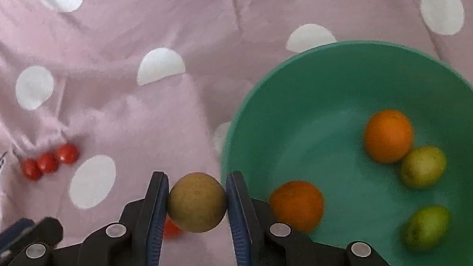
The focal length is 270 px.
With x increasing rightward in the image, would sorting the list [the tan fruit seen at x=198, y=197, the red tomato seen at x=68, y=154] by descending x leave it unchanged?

yes

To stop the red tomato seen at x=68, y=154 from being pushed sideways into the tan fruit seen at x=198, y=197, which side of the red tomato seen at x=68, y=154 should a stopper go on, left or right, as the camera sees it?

right

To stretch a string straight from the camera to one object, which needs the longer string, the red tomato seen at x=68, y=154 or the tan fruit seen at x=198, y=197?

the red tomato

